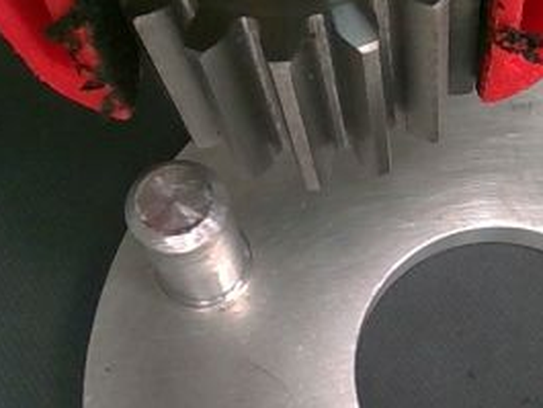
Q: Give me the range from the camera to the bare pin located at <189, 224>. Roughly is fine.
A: Relative to the camera, the bare pin located at <189, 224> sits at a depth of 11 centimeters.
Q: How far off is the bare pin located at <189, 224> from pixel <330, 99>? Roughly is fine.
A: Straight-line distance, pixel <330, 99> to the bare pin located at <189, 224>: 3 centimeters.
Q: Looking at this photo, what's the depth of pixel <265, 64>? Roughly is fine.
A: The distance from the camera to pixel <265, 64> is 9 centimeters.
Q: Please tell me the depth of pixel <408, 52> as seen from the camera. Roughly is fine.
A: Seen from the camera, pixel <408, 52> lies at a depth of 9 centimeters.
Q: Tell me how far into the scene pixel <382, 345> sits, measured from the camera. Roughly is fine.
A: The range from the camera to pixel <382, 345> is 13 centimeters.
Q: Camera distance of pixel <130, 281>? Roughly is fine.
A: From the viewpoint of this photo, pixel <130, 281> is 13 centimeters away.
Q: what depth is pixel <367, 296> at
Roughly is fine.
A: The z-distance from the camera to pixel <367, 296> is 13 centimeters.
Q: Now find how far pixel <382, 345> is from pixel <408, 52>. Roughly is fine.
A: The actual distance between pixel <408, 52> and pixel <382, 345> is close to 6 centimeters.
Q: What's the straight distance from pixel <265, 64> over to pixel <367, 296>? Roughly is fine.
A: Going straight from pixel <265, 64> to pixel <367, 296> covers 6 centimeters.
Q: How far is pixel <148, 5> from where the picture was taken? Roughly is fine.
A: Pixel <148, 5> lies at roughly 8 centimeters from the camera.
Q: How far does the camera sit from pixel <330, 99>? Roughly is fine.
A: Seen from the camera, pixel <330, 99> lies at a depth of 9 centimeters.
